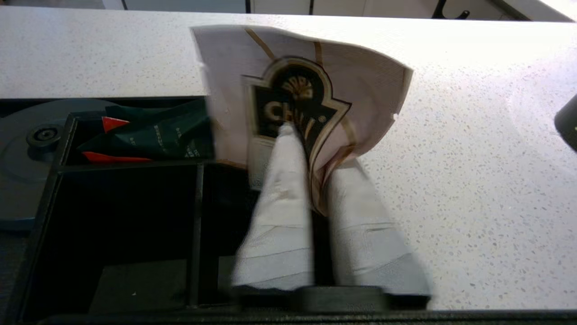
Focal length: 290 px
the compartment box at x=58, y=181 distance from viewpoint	15.8 centimetres.
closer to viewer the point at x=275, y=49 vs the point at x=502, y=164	The point at x=275, y=49.
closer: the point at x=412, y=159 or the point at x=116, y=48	The point at x=412, y=159.
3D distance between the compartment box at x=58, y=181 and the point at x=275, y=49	14.1 centimetres.
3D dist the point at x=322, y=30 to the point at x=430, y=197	33.8 centimetres.
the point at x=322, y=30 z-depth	48.3 centimetres.
